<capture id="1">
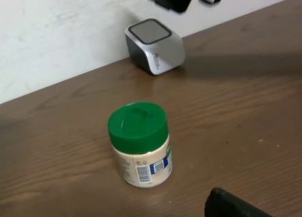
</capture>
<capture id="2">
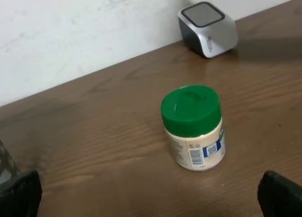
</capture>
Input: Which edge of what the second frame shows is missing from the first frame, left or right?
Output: Left.
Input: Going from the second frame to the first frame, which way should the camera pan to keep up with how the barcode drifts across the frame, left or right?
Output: Left.
